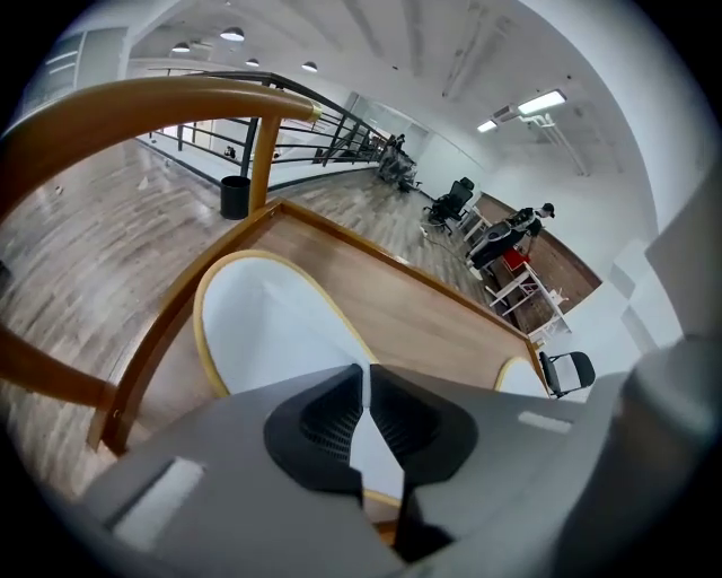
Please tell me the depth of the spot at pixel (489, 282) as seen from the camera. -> about 2.68 m
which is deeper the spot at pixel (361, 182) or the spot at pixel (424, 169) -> the spot at pixel (424, 169)
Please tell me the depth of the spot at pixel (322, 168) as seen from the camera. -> about 2.31 m
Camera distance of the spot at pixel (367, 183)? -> about 3.11 m
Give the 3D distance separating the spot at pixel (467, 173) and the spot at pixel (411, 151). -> about 2.12 m
